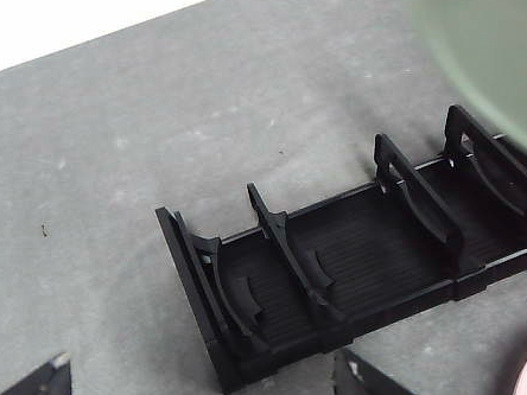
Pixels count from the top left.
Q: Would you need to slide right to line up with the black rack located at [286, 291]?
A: yes
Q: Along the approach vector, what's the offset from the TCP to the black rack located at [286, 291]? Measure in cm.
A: 27.4 centimeters in the pointing direction.
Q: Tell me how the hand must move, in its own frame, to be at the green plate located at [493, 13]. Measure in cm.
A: You'd move 12.2 centimeters to the right, 8.0 centimeters up and 14.4 centimeters forward.
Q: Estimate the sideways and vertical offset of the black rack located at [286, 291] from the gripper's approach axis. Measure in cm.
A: In the end effector's frame, pointing the fingers straight at the black rack located at [286, 291] calls for a shift of 6.5 centimeters to the right and 11.4 centimeters down.
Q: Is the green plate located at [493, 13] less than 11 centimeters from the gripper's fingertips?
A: no
